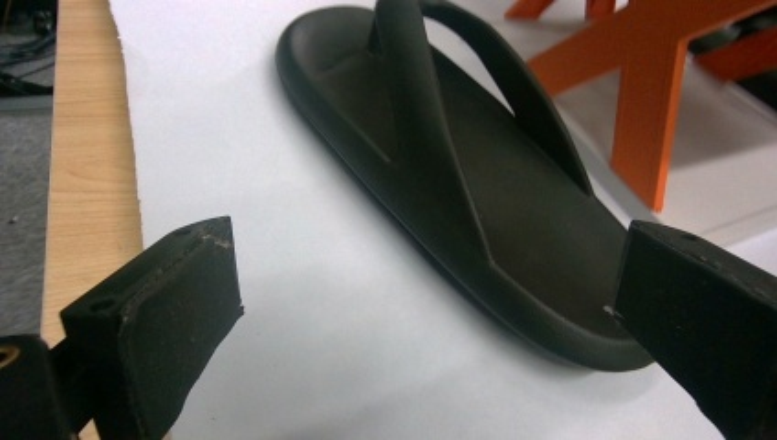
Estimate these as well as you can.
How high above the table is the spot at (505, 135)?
It's 24 millimetres up.

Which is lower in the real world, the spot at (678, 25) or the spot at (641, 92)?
It's the spot at (641, 92).

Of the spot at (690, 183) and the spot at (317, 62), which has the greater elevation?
The spot at (317, 62) is higher.

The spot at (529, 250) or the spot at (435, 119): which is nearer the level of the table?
The spot at (529, 250) is lower.

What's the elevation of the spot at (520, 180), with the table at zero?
It's 24 millimetres up.

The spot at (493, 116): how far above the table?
It's 25 millimetres up.

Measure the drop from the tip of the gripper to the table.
The drop is 71 millimetres.

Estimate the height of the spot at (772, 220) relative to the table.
Its height is 0 millimetres.

